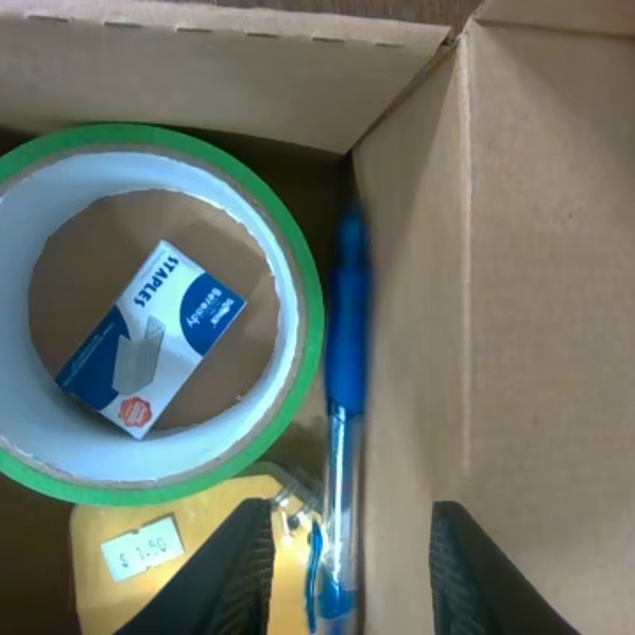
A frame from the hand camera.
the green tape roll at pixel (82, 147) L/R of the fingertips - left
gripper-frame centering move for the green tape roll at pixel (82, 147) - 0.061 m left; 0.053 m up
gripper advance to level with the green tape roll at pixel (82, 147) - 0.059 m
